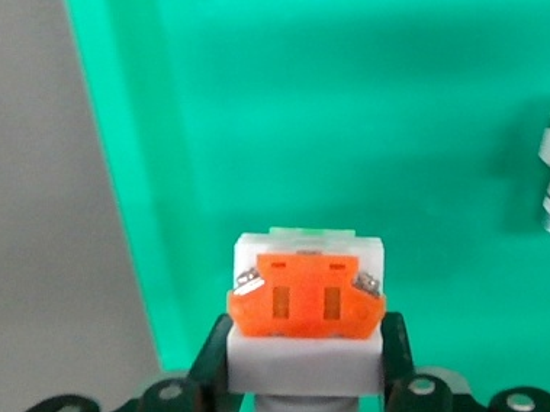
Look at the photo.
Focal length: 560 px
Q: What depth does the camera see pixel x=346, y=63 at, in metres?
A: Approximately 0.234 m.
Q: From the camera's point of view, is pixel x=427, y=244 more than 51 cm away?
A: No
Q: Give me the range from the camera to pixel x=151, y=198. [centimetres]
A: Its depth is about 23.9 cm.
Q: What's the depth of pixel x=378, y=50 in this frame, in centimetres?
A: It's about 23.1 cm away.
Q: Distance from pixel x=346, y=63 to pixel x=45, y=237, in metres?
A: Roughly 0.165 m.
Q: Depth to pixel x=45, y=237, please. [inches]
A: Approximately 11.2 in.
